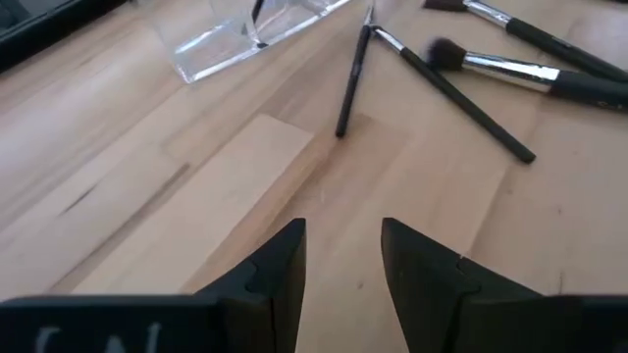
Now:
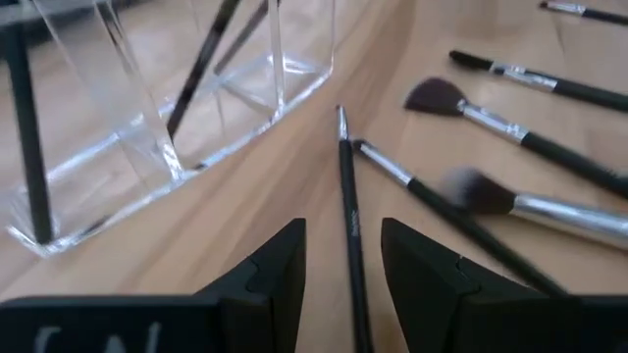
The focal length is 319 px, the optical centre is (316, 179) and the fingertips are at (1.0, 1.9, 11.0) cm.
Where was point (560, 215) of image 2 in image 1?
[497, 66]
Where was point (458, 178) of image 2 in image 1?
[428, 41]
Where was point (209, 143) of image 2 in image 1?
[273, 30]
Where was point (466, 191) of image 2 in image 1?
[430, 49]
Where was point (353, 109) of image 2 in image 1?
[381, 8]
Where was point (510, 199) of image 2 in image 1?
[461, 54]
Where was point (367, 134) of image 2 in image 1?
[386, 25]
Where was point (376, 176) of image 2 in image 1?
[382, 49]
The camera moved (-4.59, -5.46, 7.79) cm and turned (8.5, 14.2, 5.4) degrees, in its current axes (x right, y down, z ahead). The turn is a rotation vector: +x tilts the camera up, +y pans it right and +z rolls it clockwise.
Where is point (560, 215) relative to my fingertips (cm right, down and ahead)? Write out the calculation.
Same point in image 1: (497, 66)
Lens distortion: small
Corrected for the turn = (497, 66) rotated by (-8.5, -14.2, -5.4) degrees = (391, 114)
Parallax in x = 391 - 560 = -169 px
Pixels from centre = 391 - 316 = 75 px
Depth = (focal length * move right - pixels from centre * move ahead) / parallax = (319 * (-4.59) - 75 * 7.79) / (-169) = (-1464.21 - 584.25) / (-169) = -2048.46 / (-169) = 12.1 cm
Right of the camera = (x - centre x) * depth / focal length = (560 - 316) * 12.1 / 319 = 9.3 cm
Down from the camera = (y - centre y) * depth / focal length = (215 - 179) * 12.1 / 319 = 1.4 cm
From the fingertips = (right, down, depth) - fingertips = (9.3, 1.4, 12.1) - (1.0, 1.9, 11.0) = (8.3, -0.5, 1.1) cm
If I closed now, would that point be between the fingertips? no
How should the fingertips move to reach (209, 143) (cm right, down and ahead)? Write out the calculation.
Same point in image 1: (273, 30)
Lens distortion: small
Corrected for the turn = (273, 30) rotated by (-8.5, -14.2, -5.4) degrees = (181, 85)
Parallax in y = 85 - 143 = -58 px
Pixels from centre = 85 - 179 = -94 px
Depth = (focal length * move down - pixels from centre * move ahead) / parallax = (319 * (-5.46) - (-94) * 7.79) / (-58) = (-1741.74 - (-732.26)) / (-58) = -1009.48 / (-58) = 17.4 cm
Right of the camera = (x - centre x) * depth / focal length = (209 - 316) * 17.4 / 319 = -5.8 cm
Down from the camera = (y - centre y) * depth / focal length = (143 - 179) * 17.4 / 319 = -2.0 cm
From the fingertips = (right, down, depth) - fingertips = (-5.8, -2.0, 17.4) - (1.0, 1.9, 11.0) = (-6.8, -3.9, 6.4) cm
If I closed now, would that point be between the fingertips? no
